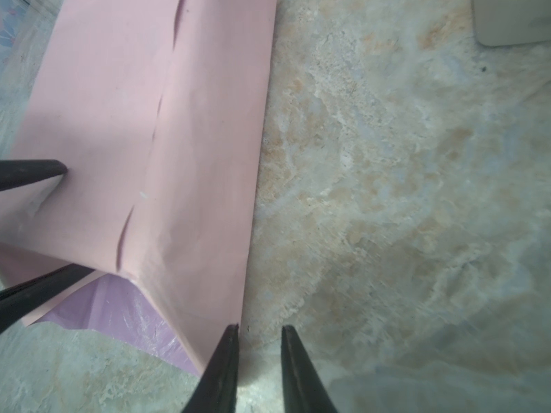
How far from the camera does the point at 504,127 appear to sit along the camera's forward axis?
11.7cm

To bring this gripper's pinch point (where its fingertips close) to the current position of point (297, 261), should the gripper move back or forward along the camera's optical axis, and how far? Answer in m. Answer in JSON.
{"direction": "forward", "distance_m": 0.043}

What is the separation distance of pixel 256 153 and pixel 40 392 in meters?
0.271

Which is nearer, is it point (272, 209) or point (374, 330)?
point (374, 330)

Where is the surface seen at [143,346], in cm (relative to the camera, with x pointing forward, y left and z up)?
(16.1, 9.6, -9.5)

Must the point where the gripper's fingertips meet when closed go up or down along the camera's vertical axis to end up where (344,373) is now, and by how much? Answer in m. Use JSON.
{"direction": "down", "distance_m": 0.026}

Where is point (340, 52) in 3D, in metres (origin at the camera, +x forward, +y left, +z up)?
(0.158, -0.043, 0.096)

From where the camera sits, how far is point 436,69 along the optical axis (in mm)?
134

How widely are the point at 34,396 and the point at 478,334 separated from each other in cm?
33.0

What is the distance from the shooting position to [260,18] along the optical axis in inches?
6.15

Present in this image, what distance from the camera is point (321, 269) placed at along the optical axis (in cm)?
13.1

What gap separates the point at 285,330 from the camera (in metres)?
0.088

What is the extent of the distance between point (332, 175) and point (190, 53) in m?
0.094

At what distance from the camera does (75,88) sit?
0.415 feet

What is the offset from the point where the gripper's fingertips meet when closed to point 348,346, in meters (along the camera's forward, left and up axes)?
(0.024, -0.043, -0.015)

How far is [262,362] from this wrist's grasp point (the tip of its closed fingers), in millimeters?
48

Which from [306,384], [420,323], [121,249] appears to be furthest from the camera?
[420,323]

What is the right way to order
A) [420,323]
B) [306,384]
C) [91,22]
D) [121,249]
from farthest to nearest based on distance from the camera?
[91,22], [420,323], [121,249], [306,384]

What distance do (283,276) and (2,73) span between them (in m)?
0.703

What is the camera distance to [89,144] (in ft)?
0.361

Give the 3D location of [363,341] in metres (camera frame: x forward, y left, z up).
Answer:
(0.116, -0.043, -0.062)

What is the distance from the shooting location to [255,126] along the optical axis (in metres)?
0.151

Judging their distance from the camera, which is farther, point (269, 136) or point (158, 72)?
point (269, 136)

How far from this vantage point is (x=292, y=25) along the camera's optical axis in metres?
0.179

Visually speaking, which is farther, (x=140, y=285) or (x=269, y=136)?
(x=269, y=136)

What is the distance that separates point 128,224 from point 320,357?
0.110m

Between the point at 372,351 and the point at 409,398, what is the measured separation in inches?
0.81
